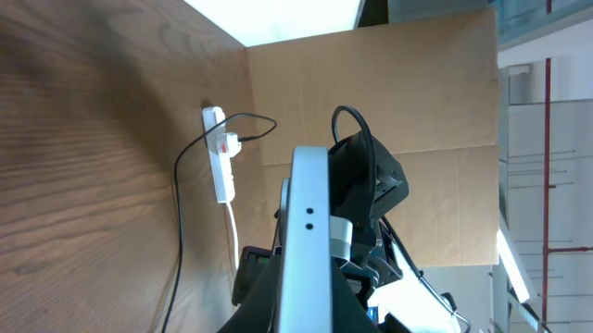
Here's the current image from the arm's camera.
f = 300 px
Is the spot at x=108, y=68 less than 18 inches away from where the picture was taken? Format: JSON
Answer:
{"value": true}
Is the spot at x=249, y=216 more in the foreground than the spot at x=308, y=132? Format: JSON
Answer:
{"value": true}
depth of the spot at x=463, y=290
Measure in inches. Format: JSON
Answer:
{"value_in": 139.9}
How far does the camera sit from the spot at x=561, y=58 in inches? Format: JSON
Answer:
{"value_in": 105.5}
Tell me the distance from the viewpoint to the spot at x=362, y=50. Measure in inches. Format: JSON
Answer:
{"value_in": 37.4}
Where along the depth axis is the spot at x=322, y=24, counting from the camera in inches? Format: JSON
Answer:
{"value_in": 34.5}
